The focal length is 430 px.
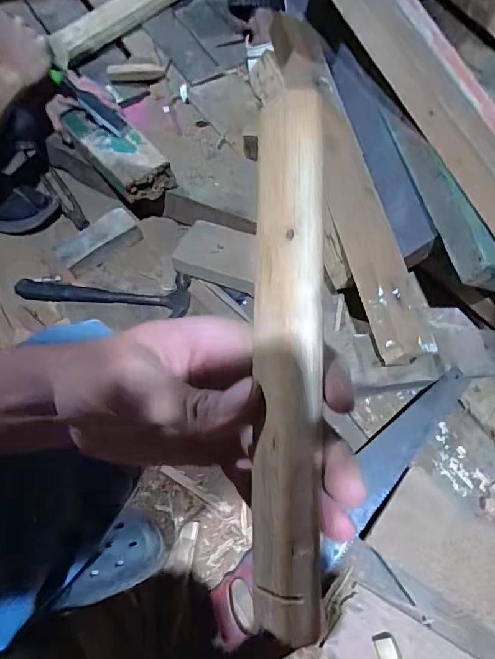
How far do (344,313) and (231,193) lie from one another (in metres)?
0.34

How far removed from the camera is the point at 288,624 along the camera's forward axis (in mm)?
134

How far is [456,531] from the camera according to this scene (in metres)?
0.57

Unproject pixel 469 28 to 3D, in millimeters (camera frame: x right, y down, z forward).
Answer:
(571, -738, 1149)

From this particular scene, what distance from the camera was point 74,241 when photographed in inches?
37.62

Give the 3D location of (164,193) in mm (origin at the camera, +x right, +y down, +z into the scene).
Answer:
(-151, -247, 893)

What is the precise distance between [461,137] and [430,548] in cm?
64.0

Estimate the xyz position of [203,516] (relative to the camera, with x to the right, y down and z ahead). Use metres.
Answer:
(-0.068, 0.314, 0.677)

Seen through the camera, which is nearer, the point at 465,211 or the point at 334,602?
the point at 334,602

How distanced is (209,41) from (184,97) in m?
0.27

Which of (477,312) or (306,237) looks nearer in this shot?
(306,237)

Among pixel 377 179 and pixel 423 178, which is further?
pixel 377 179

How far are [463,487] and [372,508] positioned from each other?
16.4 centimetres

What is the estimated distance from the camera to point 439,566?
0.55 m

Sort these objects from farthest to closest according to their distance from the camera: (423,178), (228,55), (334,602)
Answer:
(228,55), (423,178), (334,602)

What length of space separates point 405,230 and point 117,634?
0.78 m

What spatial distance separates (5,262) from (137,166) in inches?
14.38

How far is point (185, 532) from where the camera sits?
0.67 m

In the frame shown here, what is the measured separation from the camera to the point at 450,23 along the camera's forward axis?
115.3 centimetres

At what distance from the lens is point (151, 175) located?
880 millimetres

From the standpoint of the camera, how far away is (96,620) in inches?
23.45

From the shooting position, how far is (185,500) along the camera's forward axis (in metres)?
0.69

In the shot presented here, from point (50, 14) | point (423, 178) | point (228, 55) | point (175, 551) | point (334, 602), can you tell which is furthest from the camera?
point (50, 14)
